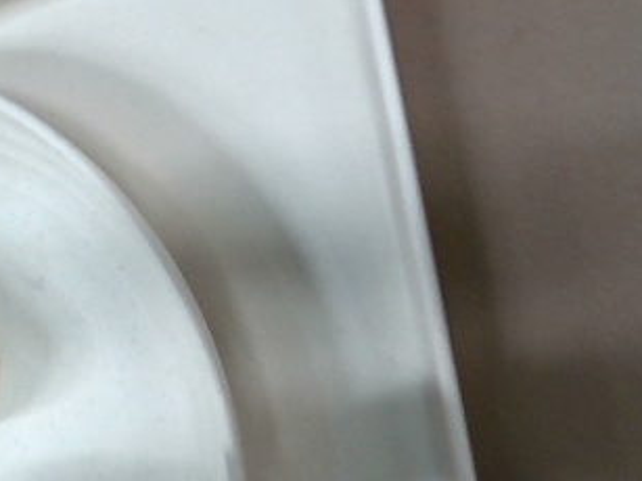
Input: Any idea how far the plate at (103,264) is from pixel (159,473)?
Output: 5.6cm
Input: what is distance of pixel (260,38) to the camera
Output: 18.4cm
